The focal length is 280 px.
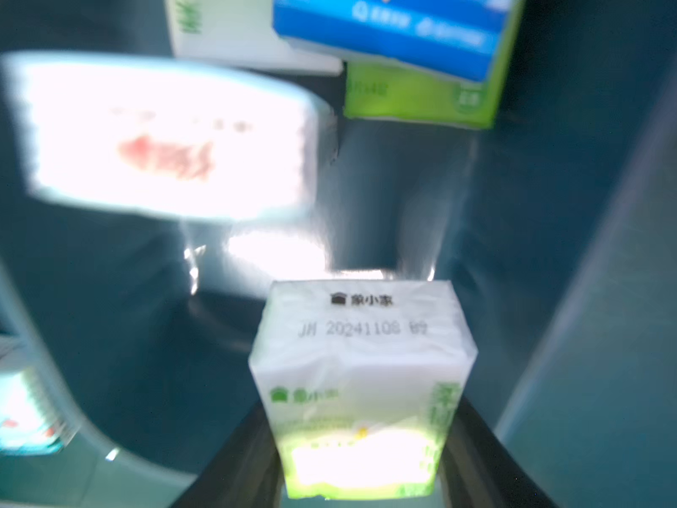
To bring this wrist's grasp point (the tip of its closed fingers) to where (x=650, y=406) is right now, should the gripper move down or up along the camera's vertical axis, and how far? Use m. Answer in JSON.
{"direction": "down", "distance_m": 0.057}

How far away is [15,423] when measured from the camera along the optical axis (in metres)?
0.180

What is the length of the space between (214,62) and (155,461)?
137 mm

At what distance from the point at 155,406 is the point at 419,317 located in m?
0.122

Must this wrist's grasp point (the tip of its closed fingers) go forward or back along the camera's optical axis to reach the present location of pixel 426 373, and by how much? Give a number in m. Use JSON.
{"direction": "back", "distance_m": 0.036}

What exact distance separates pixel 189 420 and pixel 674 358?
0.287 m

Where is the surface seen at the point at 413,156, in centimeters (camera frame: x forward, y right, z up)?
(12.4, 3.4, 4.1)

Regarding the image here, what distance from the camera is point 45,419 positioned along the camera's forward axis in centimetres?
18.5

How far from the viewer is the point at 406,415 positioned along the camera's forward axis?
6.9cm

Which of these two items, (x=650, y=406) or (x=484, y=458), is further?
(x=650, y=406)

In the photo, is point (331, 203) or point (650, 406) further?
point (650, 406)

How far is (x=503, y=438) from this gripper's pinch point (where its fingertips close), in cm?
6.5

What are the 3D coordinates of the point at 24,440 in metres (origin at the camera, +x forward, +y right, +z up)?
(0.188, -0.190, -0.106)

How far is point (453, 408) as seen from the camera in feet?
0.223

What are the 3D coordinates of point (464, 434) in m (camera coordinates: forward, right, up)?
(0.071, 0.032, -0.042)

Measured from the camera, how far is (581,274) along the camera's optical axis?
0.079 metres

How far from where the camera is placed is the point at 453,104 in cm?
8.8

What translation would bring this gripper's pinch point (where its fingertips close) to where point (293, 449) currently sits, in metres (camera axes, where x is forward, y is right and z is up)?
(-0.021, -0.017, -0.001)

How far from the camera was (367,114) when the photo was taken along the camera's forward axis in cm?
9.1

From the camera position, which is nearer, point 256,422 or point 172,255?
point 256,422

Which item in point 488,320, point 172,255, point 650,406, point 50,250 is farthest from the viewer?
point 650,406

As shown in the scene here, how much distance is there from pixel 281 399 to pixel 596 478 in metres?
0.328

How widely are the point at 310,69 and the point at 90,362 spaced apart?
12.1 centimetres

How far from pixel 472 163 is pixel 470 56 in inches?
2.71

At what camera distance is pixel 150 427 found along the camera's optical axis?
0.122 meters

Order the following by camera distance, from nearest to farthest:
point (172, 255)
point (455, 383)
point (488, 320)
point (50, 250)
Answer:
point (455, 383) → point (50, 250) → point (488, 320) → point (172, 255)

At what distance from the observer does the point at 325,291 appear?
0.072 m
